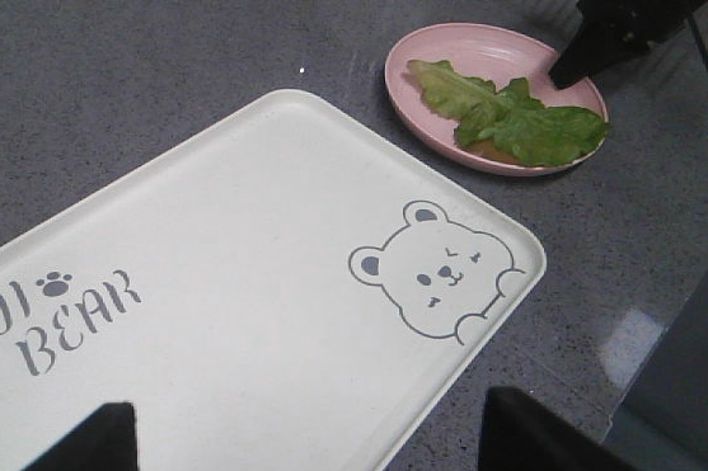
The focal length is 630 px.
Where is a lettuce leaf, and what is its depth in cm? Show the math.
Pixel: (539, 133)
Edge pixels: (423, 91), (599, 144)
Size in the image = √((599 - 423)² + (144 - 91)²) = 184 px
Physical size ≈ 15.7 cm
Distance from the camera = focal length · physical size / size in the image = 630 · 15.7 / 184 = 53.8 cm
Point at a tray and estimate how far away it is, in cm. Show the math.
Pixel: (242, 288)
Edge pixels: (63, 213), (379, 470)
Size in the image = √((379 - 63)² + (470 - 213)²) = 407 px
Physical size ≈ 26.5 cm
Distance from the camera = focal length · physical size / size in the image = 630 · 26.5 / 407 = 41.0 cm
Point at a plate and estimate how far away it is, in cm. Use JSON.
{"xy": [488, 51], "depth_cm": 62.5}
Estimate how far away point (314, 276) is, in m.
0.432
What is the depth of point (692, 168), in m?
0.568
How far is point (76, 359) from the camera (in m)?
0.373
